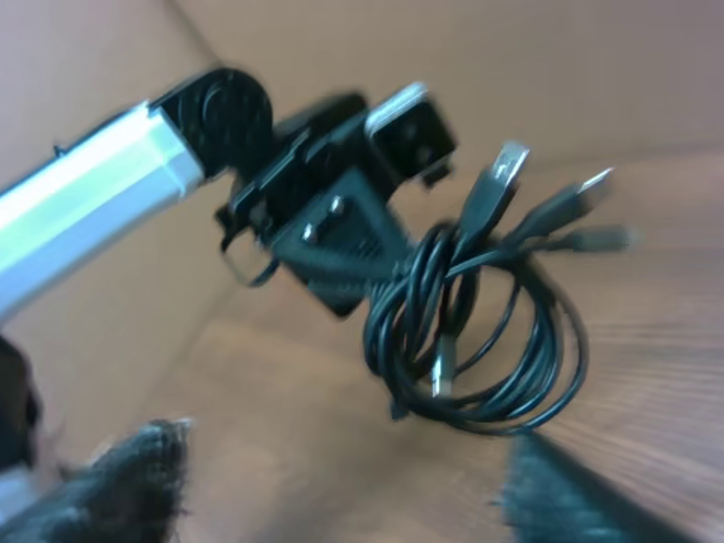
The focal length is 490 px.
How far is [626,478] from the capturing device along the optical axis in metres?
0.394

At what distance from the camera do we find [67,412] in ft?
2.917

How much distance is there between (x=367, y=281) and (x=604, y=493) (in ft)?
0.572

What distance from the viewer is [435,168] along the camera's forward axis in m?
0.301

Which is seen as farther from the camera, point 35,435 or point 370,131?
point 35,435

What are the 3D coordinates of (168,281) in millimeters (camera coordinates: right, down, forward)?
(-404, 20, 1009)

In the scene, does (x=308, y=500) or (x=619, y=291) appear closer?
(x=619, y=291)

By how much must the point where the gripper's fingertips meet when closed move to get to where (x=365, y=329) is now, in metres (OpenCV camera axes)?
(0.004, -0.007, 0.138)

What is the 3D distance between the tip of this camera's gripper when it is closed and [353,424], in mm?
530

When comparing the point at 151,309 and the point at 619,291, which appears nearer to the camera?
the point at 619,291

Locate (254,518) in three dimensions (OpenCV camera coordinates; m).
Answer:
(-0.132, 0.301, 0.593)

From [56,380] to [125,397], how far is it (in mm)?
131

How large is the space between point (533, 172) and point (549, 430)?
16.32 inches

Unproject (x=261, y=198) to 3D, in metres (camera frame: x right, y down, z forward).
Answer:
(-0.055, -0.040, 0.269)

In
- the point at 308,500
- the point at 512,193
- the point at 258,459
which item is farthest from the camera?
the point at 258,459

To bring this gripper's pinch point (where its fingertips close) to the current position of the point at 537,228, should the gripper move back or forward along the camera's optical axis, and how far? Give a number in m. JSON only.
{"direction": "forward", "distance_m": 0.115}

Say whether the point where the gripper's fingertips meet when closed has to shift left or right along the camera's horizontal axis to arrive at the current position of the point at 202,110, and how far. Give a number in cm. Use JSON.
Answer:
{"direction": "left", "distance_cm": 9.4}

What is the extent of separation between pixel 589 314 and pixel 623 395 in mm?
100

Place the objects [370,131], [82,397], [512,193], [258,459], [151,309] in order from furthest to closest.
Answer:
[151,309]
[82,397]
[258,459]
[370,131]
[512,193]

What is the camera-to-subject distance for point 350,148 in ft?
0.895

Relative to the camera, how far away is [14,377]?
1.037ft

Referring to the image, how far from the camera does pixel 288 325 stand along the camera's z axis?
845mm

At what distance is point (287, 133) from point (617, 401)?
0.364m

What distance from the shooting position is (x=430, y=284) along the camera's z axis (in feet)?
0.724

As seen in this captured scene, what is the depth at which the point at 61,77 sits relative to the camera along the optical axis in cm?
86.9

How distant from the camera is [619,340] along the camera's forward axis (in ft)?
1.565

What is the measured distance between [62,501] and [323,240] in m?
0.201
